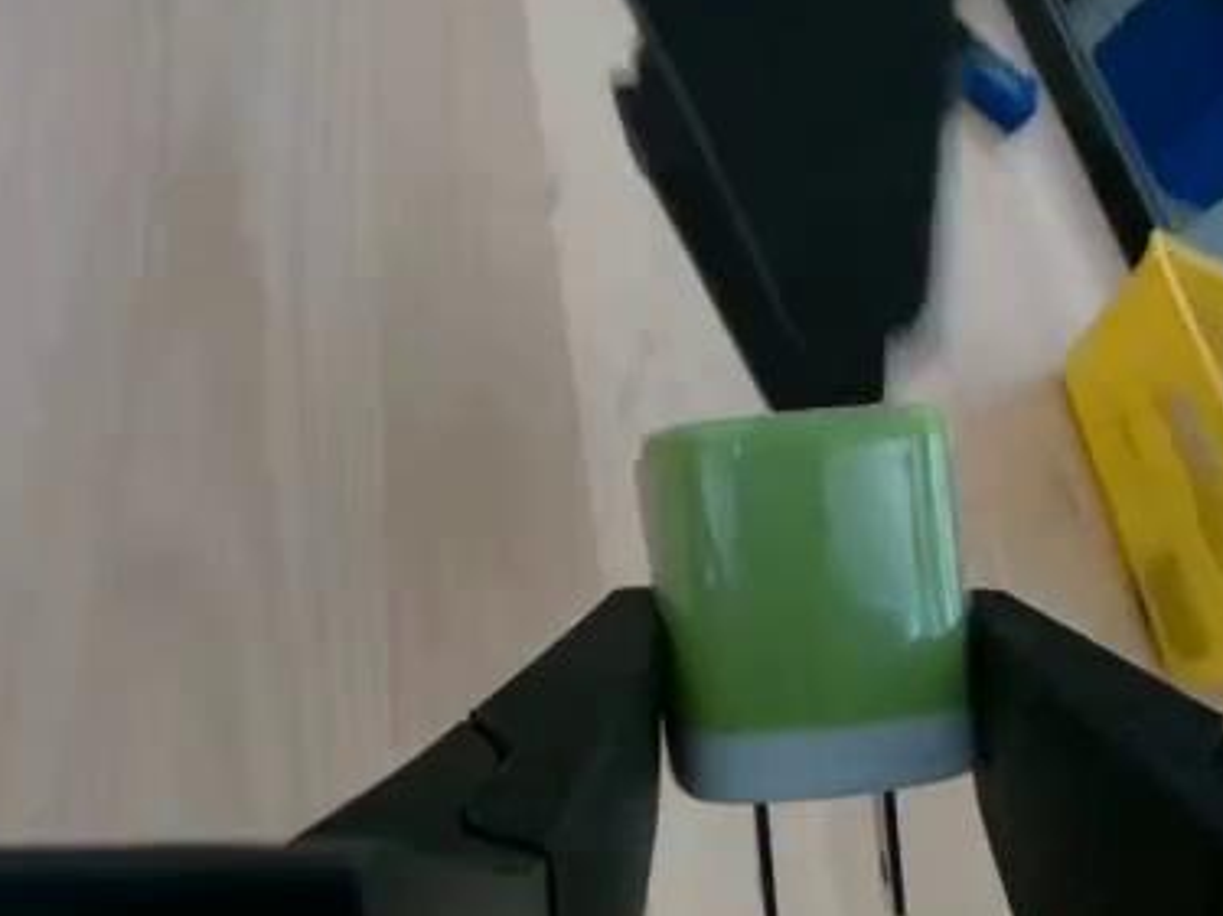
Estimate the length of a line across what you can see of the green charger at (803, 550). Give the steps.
Real size ≈ 3.5 cm
Opposite edges: (786, 413), (835, 795)
Apparent size = √((835 - 786)² + (795 - 413)²) = 385 px
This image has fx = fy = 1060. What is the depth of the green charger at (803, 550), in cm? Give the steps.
Depth = focal length × real size / apparent size = 1060 × 3.5 / 385 = 9.6 cm
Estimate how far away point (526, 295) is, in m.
0.258
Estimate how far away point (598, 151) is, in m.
0.302
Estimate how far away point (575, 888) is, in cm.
6.6
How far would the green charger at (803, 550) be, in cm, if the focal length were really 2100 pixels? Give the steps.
Depth = focal length × real size / apparent size = 2100 × 3.5 / 385 = 19.1 cm
